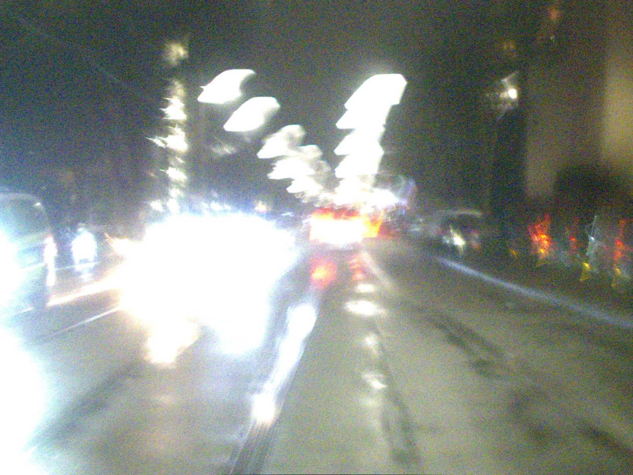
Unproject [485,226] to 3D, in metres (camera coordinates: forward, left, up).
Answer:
(51.64, -6.45, 0.43)

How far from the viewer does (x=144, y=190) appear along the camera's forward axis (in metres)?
64.0

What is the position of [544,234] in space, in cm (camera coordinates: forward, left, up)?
(4230, -712, 11)

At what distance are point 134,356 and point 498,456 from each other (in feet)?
21.4

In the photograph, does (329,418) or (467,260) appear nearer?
(329,418)

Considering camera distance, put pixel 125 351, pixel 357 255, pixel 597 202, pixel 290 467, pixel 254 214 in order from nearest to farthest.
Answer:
pixel 290 467 → pixel 125 351 → pixel 597 202 → pixel 357 255 → pixel 254 214

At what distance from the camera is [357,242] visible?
57.8 m

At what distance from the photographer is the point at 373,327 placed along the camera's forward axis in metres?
17.6

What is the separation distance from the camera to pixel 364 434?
30.4 feet

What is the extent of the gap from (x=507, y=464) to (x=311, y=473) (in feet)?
3.80

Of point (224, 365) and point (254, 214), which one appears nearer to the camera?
point (224, 365)

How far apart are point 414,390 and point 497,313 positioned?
8.54m

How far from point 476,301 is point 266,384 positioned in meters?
10.7

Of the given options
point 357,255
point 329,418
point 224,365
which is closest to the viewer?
point 329,418

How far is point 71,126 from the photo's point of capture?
166 feet

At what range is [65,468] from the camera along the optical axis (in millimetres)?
7886

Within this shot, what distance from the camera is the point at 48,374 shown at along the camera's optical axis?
12.5 metres

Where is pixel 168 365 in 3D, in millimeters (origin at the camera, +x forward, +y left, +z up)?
(13088, 1428, -1222)

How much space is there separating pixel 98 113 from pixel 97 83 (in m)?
1.14

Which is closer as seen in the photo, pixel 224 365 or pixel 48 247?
pixel 224 365

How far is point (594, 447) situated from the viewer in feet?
28.7

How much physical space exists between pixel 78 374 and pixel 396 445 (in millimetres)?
4705

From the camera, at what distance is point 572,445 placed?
8749mm
